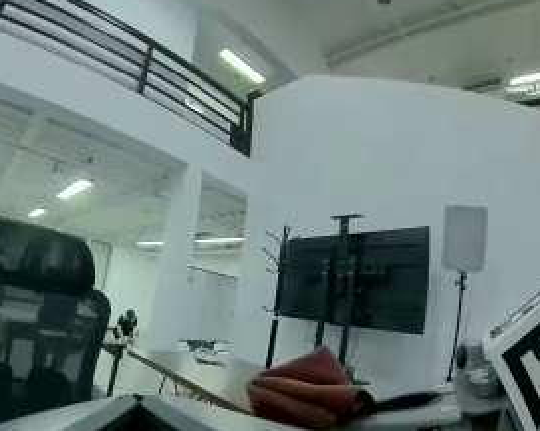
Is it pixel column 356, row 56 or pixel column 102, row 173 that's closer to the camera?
pixel column 102, row 173
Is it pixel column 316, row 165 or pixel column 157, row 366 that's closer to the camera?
pixel column 157, row 366
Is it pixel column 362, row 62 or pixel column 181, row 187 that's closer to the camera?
pixel column 181, row 187
